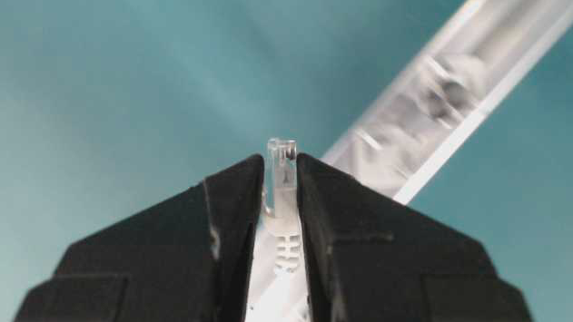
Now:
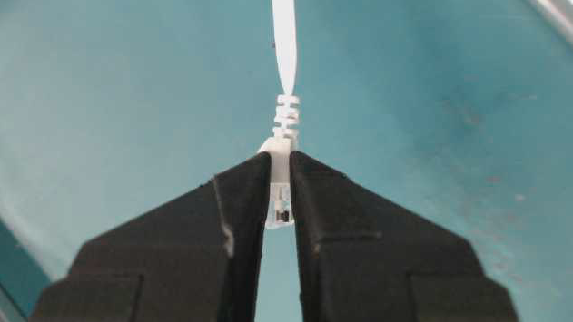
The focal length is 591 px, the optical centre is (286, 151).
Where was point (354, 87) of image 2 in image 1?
out of view
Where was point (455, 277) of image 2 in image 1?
on the gripper
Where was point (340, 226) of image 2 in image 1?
on the gripper
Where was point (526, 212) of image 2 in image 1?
out of view
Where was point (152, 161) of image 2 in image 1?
out of view
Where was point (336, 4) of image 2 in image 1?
out of view
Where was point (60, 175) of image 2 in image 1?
out of view
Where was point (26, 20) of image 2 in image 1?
hidden
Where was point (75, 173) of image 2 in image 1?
out of view
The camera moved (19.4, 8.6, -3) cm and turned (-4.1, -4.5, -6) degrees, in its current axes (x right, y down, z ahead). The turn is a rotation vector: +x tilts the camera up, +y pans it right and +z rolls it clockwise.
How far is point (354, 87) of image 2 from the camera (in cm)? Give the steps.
In image 1: out of view, so can't triangulate
Depth ≈ 23.3 cm
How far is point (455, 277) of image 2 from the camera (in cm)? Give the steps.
In image 1: it moves with the camera, so can't triangulate
Depth ≈ 7.9 cm
